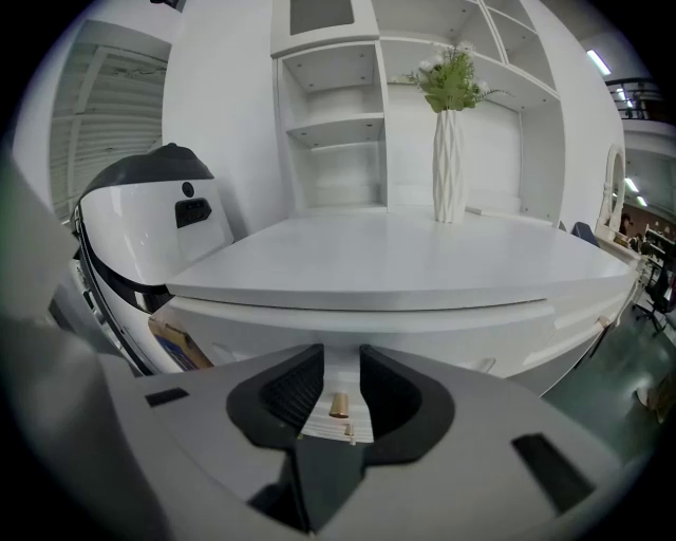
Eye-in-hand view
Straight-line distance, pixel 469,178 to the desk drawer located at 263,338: 0.376 m.
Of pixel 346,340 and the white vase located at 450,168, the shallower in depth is pixel 346,340.
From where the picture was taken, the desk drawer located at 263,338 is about 0.118 m away.
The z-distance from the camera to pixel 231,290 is 0.111 m.
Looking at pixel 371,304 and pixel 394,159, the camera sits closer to pixel 371,304.
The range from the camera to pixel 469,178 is 0.214 m.
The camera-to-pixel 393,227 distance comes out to 0.237 m.
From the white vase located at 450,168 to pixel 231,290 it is 0.343 m.
